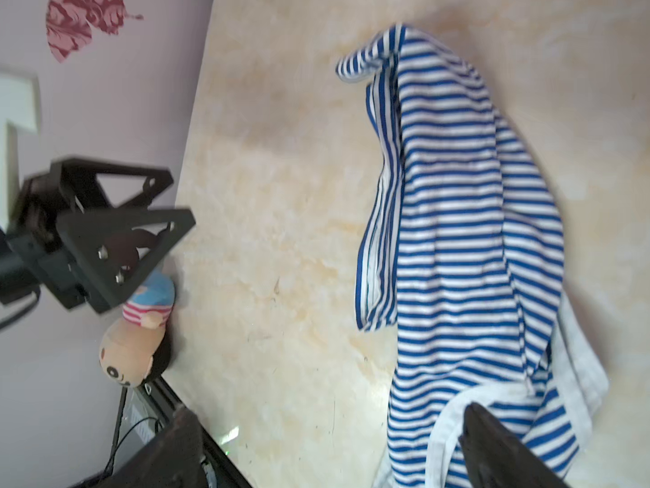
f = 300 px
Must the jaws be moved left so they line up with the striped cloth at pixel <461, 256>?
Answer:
No.
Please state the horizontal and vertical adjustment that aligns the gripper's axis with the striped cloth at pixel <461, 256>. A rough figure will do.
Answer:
Right by 0.10 m; down by 0.02 m.
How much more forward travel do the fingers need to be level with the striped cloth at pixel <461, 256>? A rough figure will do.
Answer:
0.15 m.
